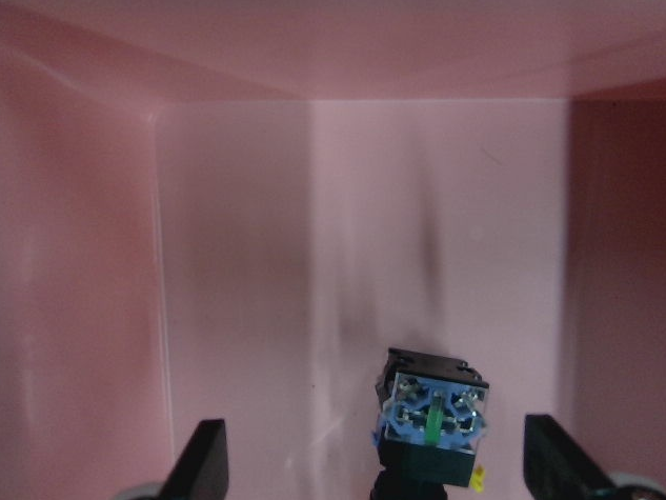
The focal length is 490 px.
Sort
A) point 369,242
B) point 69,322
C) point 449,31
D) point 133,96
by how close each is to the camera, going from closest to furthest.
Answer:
point 449,31 → point 69,322 → point 133,96 → point 369,242

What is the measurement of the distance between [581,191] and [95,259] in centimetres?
17.2

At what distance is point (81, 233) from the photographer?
141 millimetres

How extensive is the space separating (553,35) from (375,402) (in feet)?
0.47

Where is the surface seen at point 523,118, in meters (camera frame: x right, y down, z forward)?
(0.071, -0.049, 0.182)

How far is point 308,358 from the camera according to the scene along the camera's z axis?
195 mm

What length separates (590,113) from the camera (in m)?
0.18

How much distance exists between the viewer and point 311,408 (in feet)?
0.65

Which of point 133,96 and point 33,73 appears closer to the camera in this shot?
point 33,73

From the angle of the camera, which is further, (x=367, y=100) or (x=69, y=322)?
(x=367, y=100)

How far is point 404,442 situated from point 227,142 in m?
0.12

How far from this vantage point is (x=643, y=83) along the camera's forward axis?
16.2cm

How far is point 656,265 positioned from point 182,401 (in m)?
0.20

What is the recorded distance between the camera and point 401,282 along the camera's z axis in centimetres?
19.1

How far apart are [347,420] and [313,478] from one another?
2.9 cm

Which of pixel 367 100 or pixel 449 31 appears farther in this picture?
pixel 367 100

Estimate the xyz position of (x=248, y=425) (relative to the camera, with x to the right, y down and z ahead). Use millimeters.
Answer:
(-34, 72, 199)

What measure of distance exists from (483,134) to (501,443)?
12.4 cm

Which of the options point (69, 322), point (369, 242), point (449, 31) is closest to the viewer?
point (449, 31)

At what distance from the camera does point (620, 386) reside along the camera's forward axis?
0.20 metres

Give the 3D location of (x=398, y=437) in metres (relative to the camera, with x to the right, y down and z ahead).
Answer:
(0.022, 0.064, 0.168)

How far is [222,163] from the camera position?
0.607 ft

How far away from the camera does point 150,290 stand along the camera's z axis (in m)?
0.19
